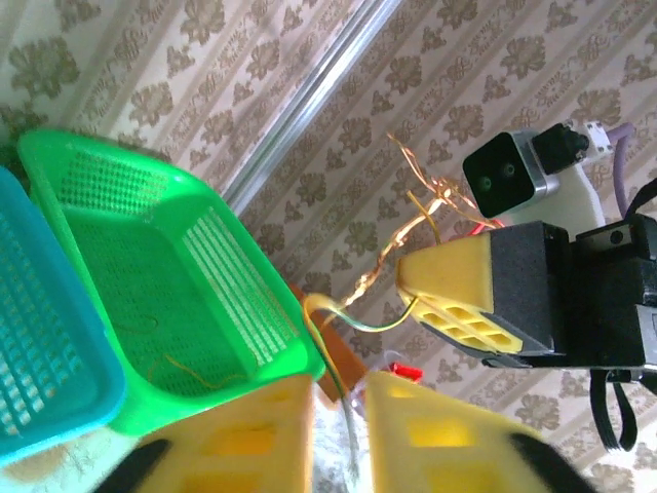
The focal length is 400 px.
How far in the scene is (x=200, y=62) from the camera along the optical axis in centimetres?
55.0

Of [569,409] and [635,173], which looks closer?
[635,173]

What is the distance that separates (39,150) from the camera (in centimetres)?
41.4

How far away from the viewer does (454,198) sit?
2.229 feet

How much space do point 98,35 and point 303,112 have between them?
0.392 metres

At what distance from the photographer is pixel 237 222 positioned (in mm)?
581

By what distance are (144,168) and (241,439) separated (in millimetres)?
549

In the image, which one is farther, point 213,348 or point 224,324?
point 224,324

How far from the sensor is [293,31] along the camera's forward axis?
63.3 centimetres

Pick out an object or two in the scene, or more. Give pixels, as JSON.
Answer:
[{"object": "thin yellowish wire", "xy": [190, 370]}]

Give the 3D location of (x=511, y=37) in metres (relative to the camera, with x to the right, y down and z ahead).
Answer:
(0.293, -0.342, 0.646)

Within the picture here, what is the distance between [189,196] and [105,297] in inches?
8.25

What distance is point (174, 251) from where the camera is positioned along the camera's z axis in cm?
59.1

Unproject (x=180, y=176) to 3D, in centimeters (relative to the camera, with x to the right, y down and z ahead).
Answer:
(-22.3, -10.4, 58.6)

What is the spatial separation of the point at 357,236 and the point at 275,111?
0.283m

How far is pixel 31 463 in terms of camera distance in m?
0.287

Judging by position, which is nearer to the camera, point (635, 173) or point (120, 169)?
point (120, 169)

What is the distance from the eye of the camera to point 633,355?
0.153m
